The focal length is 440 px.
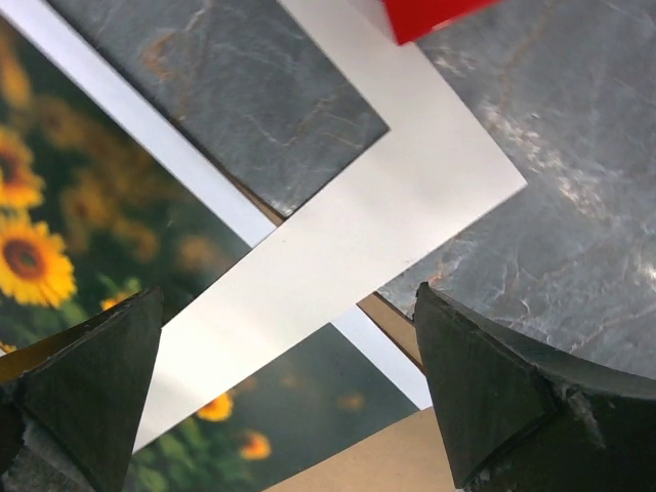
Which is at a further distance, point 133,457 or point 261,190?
point 133,457

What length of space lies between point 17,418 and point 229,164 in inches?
5.33

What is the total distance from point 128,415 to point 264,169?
10.9cm

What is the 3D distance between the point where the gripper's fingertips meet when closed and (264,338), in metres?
0.081

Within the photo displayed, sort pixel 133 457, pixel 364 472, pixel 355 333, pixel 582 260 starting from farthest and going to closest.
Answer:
pixel 133 457
pixel 364 472
pixel 355 333
pixel 582 260

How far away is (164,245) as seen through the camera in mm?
206

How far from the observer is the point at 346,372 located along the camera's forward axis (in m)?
0.225

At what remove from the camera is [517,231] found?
0.605 feet

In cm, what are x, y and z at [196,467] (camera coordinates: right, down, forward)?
(-8.4, 14.2, 27.6)

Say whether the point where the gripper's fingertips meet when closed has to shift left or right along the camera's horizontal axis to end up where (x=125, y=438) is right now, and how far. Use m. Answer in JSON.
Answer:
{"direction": "left", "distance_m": 0.040}

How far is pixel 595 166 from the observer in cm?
17.0

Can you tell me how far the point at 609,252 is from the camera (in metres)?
0.184

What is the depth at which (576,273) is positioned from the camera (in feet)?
0.620

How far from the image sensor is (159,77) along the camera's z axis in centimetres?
17.4

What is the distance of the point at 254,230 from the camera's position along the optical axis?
0.197 metres

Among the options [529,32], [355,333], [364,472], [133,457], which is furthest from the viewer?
[133,457]

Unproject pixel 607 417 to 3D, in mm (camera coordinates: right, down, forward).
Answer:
(37, 23, 62)

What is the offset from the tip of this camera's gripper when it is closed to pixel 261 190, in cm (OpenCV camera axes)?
(-1.5, -4.1, 4.1)

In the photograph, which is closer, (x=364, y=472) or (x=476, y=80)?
(x=476, y=80)

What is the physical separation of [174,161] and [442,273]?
12.5 centimetres

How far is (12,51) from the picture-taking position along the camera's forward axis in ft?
0.571

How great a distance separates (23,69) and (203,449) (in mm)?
226

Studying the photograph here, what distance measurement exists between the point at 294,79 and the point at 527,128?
3.45 inches

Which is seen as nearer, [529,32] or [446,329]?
[446,329]

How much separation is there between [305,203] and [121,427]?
11.2cm

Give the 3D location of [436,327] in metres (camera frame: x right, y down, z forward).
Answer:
(0.031, 0.024, 0.131)

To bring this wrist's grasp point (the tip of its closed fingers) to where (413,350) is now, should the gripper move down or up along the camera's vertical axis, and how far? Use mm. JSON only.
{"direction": "down", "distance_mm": 32}
